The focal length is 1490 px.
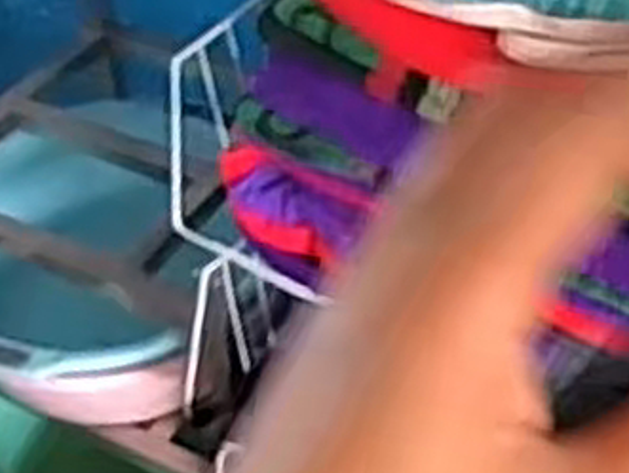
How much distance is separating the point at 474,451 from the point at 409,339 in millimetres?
21

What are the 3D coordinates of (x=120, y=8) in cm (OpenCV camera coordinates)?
(-18.5, -21.8, 141.0)

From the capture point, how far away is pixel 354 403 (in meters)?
0.254

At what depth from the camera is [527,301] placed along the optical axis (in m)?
0.255

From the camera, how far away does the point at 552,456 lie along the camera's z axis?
10.01 inches

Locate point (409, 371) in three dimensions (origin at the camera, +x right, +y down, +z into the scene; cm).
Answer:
(1.6, 2.3, 25.4)

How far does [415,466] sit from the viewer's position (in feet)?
0.828

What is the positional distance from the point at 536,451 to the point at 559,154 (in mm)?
50

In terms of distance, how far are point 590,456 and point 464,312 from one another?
32 mm

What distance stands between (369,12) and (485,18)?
0.078 meters

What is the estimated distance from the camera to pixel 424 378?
0.253 meters

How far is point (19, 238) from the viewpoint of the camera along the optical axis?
1.237 meters

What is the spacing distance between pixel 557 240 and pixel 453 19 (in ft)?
2.078

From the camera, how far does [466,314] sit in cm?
25.5

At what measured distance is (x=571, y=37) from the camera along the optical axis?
33.26 inches

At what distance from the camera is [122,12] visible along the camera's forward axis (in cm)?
141.0

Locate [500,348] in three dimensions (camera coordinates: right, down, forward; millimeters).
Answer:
(31, 19, 254)
